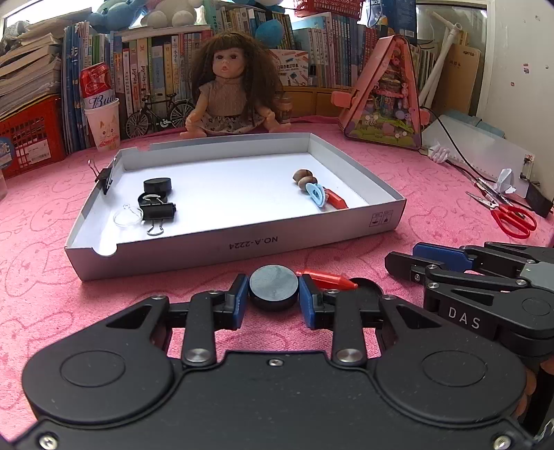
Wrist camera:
Which lies at a shorter distance from the camera: the black disc seen at (273, 285) or the spot at (361, 26)?
the black disc seen at (273, 285)
Depth-wise, the spot at (186, 226) or the spot at (345, 276): which comes first?
the spot at (345, 276)
Let me know the depth of the spot at (91, 74). [centimeters]
33cm
Need depth of the white tray seen at (242, 242) from the camera. [centimeters]
19cm
depth of the spot at (359, 216)
[centimeters]
21cm
how far away is the spot at (359, 216) from the black disc seen at (273, 285)
[centimeters]
10cm
What's the z-distance of the spot at (380, 18) from the camera, in centimeters?
59cm
